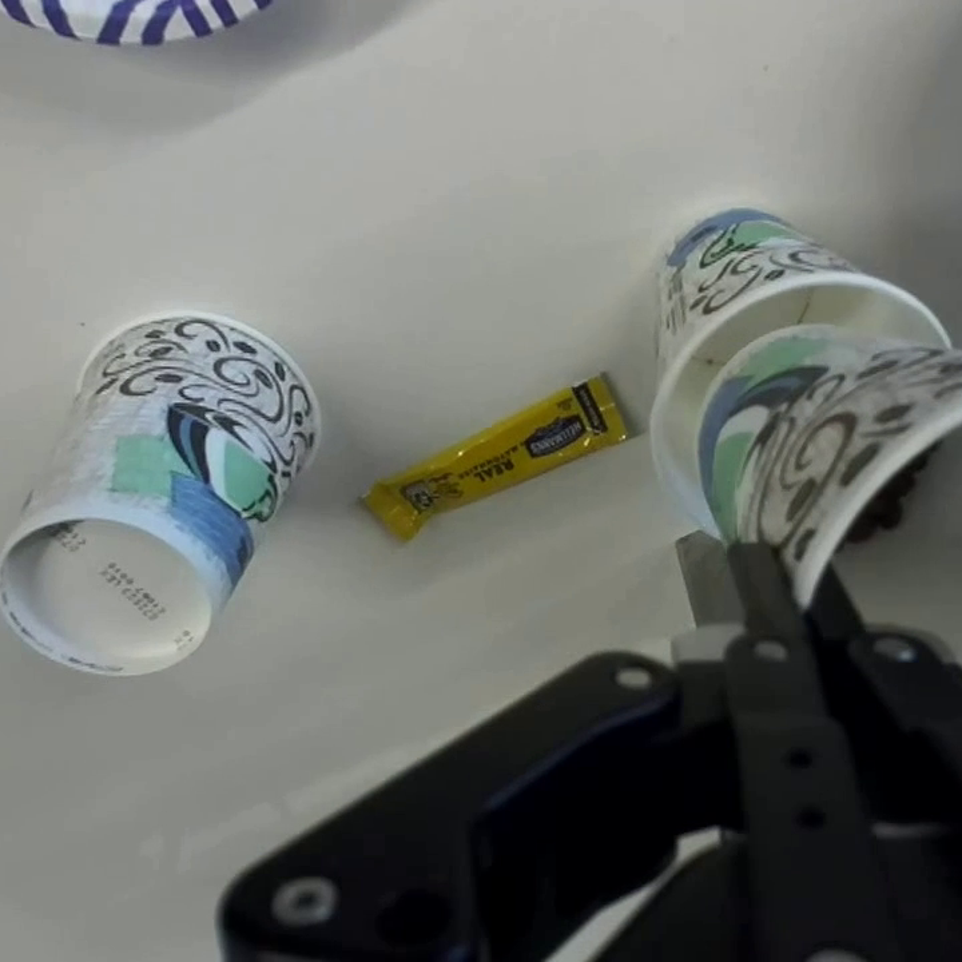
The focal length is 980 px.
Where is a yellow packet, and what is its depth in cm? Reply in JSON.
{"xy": [572, 425], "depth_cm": 39.2}
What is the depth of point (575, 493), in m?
0.418
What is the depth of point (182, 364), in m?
0.332
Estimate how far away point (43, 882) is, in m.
0.518
